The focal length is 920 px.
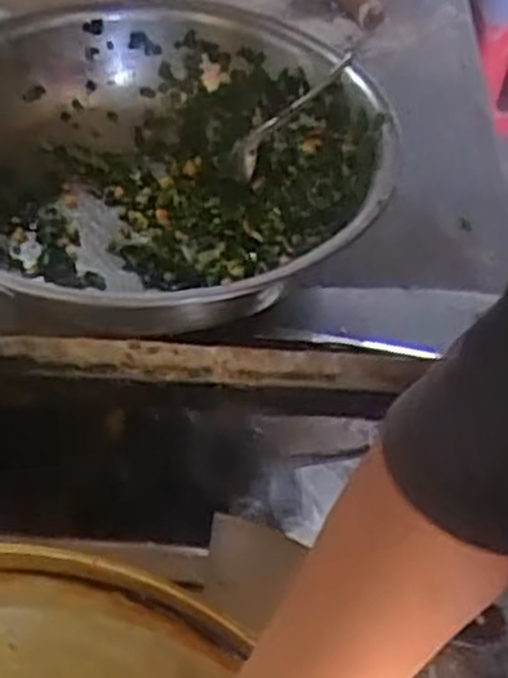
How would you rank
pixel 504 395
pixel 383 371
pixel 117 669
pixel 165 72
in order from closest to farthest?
pixel 504 395 < pixel 117 669 < pixel 383 371 < pixel 165 72

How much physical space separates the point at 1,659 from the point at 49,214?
37.3cm

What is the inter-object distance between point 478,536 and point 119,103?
1.916 feet

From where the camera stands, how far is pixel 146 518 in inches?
52.70

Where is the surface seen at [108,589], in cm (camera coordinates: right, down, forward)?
(-9.4, 16.3, 59.6)

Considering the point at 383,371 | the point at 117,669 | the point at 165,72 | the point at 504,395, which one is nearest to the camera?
the point at 504,395

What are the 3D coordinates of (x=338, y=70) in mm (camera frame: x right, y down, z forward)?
(71, -226, 777)

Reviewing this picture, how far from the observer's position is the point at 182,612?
585 mm

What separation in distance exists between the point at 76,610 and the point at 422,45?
2.291ft

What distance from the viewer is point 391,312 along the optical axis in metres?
0.733

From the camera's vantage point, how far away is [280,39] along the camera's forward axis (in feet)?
2.646

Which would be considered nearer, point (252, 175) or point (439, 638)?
point (439, 638)

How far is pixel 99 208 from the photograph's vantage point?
79.6cm

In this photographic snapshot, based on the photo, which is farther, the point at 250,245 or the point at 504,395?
the point at 250,245

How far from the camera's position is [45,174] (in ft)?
2.697

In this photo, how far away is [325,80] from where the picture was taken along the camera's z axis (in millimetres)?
785

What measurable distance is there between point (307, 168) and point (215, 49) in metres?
0.161

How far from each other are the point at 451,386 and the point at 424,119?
588mm

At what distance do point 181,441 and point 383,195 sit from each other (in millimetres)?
784

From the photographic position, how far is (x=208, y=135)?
85.1 cm

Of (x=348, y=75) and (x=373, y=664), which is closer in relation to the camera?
(x=373, y=664)

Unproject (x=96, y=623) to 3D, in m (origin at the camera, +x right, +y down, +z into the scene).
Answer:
(-0.101, 0.181, 0.584)

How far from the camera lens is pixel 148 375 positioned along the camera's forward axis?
26.20 inches
